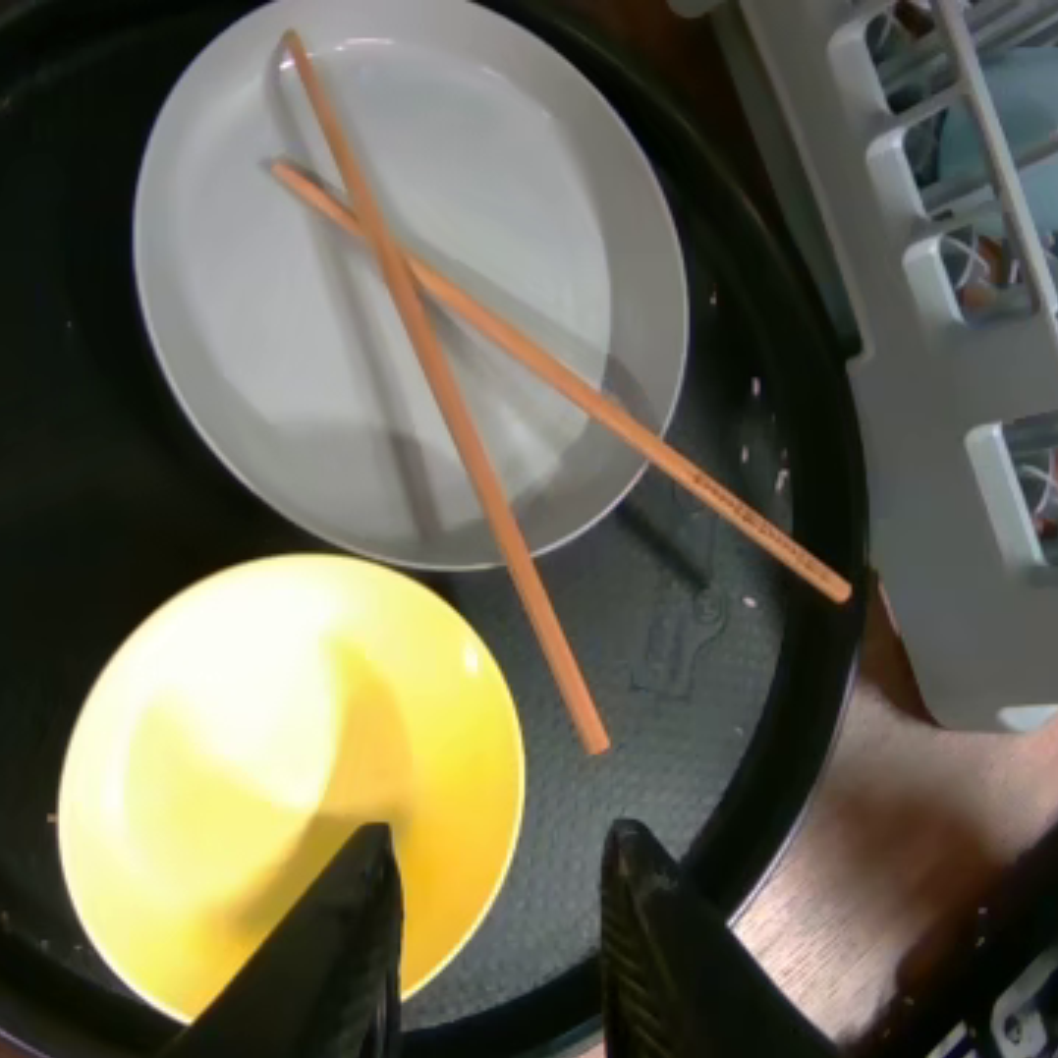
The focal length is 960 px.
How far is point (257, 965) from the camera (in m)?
0.066
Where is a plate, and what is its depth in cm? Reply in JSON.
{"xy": [302, 717], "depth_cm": 28.7}
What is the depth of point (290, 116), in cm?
30.1
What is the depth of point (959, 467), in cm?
35.8
